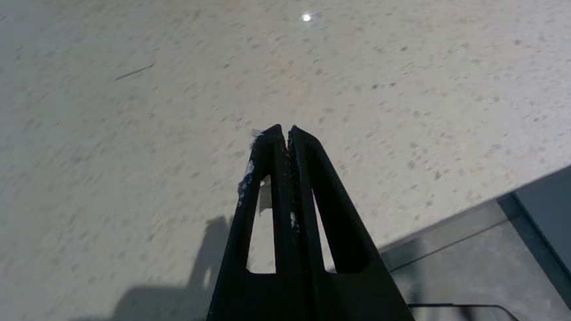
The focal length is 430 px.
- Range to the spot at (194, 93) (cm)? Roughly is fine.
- 25 cm
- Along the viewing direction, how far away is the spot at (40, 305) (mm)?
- 204 mm
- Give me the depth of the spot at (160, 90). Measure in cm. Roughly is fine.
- 25 cm
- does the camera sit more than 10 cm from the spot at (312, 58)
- yes
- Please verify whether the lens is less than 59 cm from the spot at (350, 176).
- yes
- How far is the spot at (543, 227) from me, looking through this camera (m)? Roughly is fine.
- 1.07 m
